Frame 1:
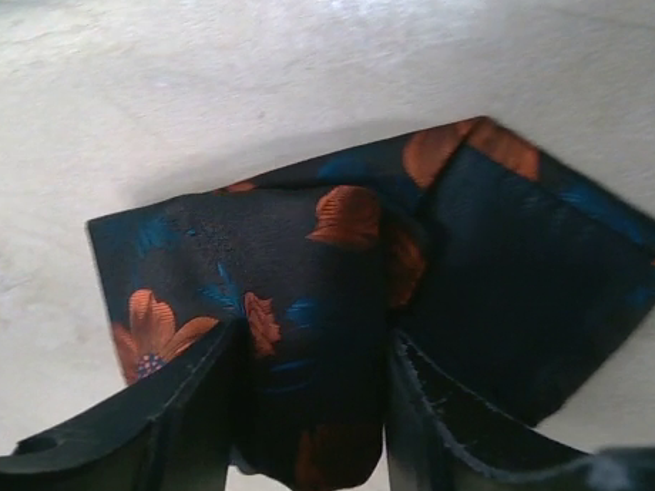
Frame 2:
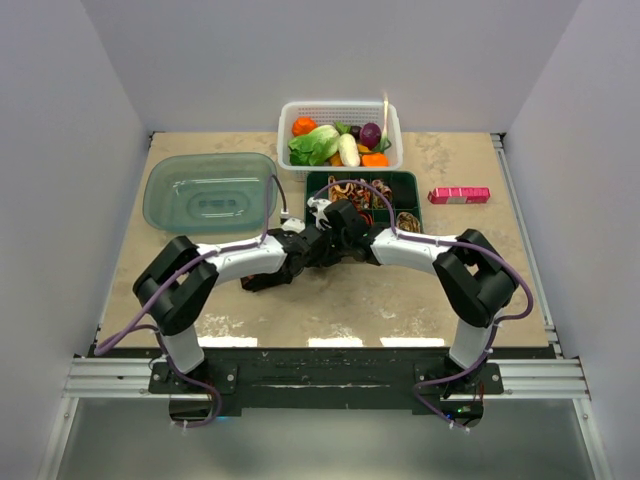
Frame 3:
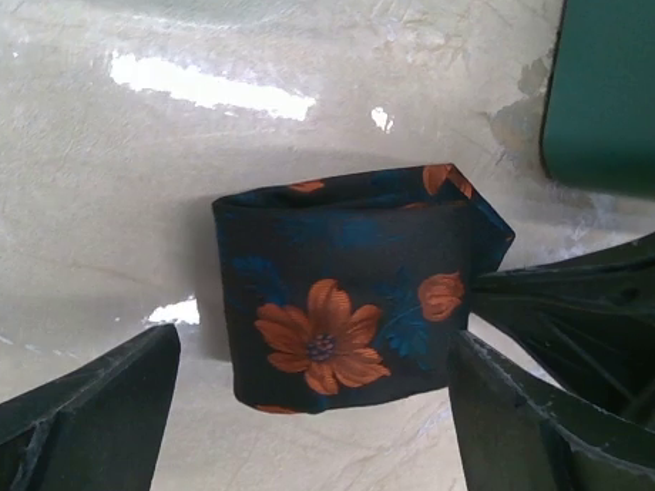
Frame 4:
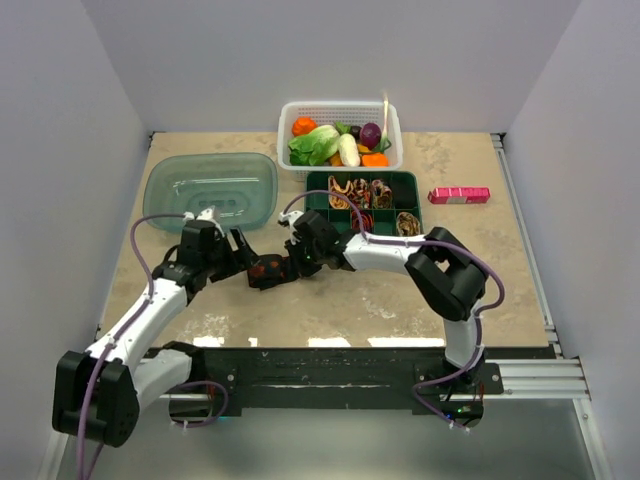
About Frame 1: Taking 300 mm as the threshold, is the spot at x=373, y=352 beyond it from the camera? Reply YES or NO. NO
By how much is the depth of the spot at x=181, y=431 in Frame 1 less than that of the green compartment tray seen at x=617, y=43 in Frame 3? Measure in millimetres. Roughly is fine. 135 mm
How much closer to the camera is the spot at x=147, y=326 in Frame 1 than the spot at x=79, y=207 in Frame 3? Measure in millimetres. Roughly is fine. 37 mm
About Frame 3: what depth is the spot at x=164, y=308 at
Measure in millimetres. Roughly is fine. Approx. 209 mm
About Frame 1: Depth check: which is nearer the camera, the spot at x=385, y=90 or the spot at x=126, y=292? The spot at x=385, y=90
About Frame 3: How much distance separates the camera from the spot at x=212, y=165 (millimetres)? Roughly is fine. Approx. 208 mm
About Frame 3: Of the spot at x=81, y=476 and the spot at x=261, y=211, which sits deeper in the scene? The spot at x=261, y=211
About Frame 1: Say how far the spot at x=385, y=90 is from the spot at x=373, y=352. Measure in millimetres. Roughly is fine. Approx. 64 mm
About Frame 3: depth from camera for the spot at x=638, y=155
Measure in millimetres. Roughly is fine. Approx. 217 mm
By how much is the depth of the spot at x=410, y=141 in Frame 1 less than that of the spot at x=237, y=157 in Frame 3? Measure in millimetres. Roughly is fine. 75 mm
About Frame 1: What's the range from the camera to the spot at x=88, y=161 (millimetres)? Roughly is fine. Approx. 191 mm
